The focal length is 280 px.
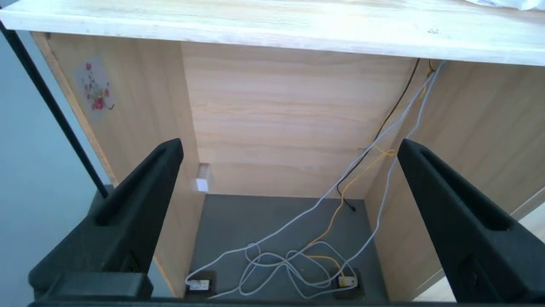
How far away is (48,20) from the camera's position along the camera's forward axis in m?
0.26

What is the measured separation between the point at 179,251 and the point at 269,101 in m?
0.57

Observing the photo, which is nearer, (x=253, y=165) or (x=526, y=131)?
(x=526, y=131)

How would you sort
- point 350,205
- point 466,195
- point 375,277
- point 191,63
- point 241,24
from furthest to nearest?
point 350,205 → point 375,277 → point 191,63 → point 241,24 → point 466,195

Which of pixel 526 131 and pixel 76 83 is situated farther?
pixel 526 131

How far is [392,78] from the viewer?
905mm

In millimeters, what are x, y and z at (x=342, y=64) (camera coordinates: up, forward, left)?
(294, 865, -208)

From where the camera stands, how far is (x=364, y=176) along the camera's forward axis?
49.09 inches

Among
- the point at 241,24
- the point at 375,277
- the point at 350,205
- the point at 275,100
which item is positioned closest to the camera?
the point at 241,24

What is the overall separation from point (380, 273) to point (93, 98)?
1160 mm

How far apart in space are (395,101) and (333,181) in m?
0.45

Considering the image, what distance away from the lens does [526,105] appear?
0.59m

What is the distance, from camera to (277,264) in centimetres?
114.6

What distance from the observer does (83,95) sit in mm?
350

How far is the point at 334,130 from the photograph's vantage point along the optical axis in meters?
1.06

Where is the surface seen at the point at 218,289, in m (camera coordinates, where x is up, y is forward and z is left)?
(-0.476, 1.083, 0.207)

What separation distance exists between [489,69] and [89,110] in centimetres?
82.4

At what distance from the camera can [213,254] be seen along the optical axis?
1158 millimetres

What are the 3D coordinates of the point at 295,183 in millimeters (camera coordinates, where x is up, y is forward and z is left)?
(-97, 1287, -99)

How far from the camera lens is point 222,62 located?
856mm

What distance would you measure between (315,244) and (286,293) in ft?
0.75

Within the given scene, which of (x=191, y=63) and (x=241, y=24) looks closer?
(x=241, y=24)

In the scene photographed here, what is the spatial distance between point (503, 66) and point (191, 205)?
3.207ft
